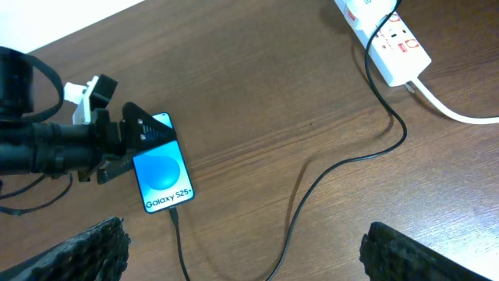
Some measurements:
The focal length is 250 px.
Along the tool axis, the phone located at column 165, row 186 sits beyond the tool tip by 10.2 inches.
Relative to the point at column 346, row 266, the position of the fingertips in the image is higher.
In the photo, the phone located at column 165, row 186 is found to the left of the gripper.
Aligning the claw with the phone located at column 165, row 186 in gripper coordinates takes 5.1 inches to the left and 6.3 inches down.
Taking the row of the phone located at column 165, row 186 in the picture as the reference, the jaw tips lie below it.
